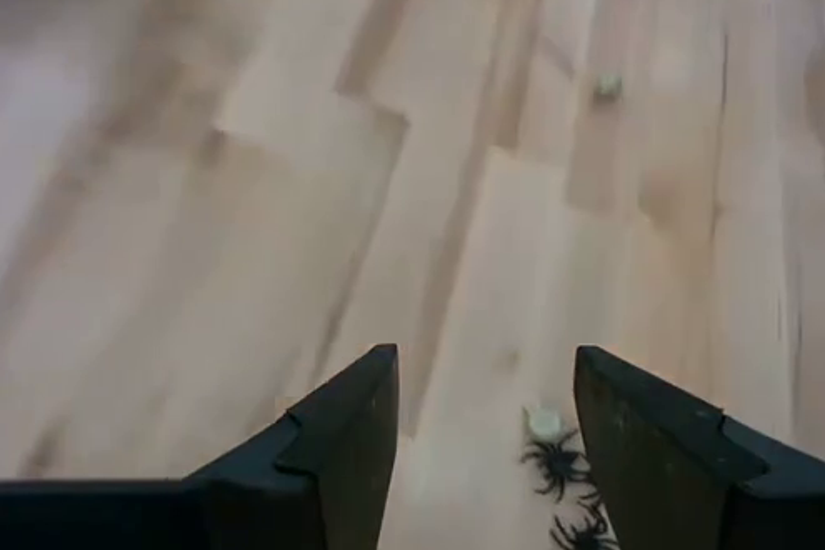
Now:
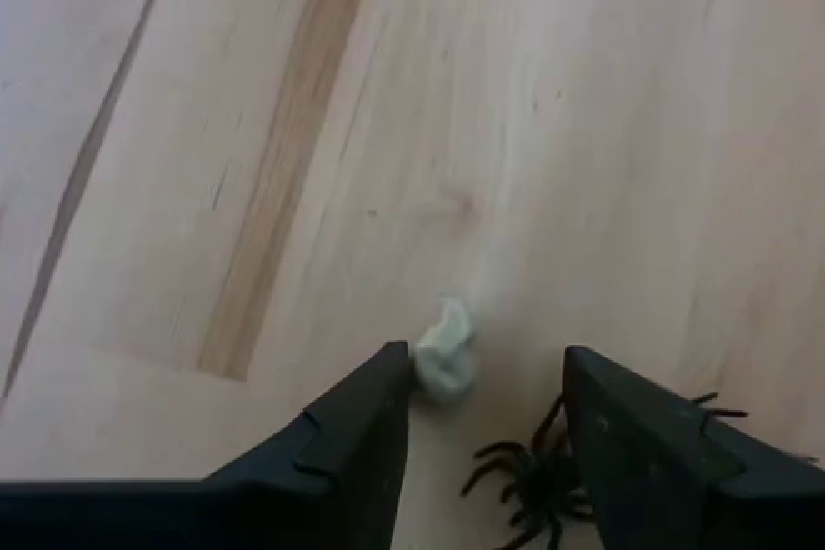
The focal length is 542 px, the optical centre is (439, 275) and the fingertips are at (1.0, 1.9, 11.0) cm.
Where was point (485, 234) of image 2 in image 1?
[524, 370]
